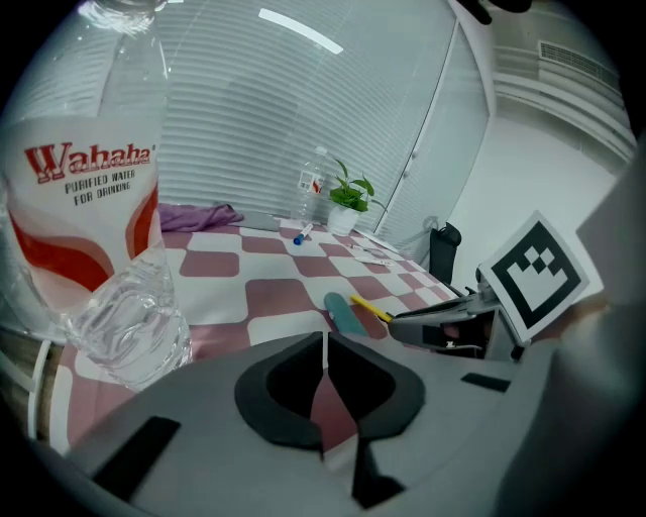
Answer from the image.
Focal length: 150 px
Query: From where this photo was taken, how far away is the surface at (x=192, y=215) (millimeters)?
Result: 248 millimeters
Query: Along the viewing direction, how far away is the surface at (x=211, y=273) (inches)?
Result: 7.1 inches
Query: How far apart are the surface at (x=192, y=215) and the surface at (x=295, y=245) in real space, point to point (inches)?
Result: 9.1 inches
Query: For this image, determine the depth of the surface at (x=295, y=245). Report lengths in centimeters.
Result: 33.5 centimeters
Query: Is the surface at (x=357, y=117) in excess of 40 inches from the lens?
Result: nope
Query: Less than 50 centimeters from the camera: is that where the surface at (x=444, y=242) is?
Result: nope
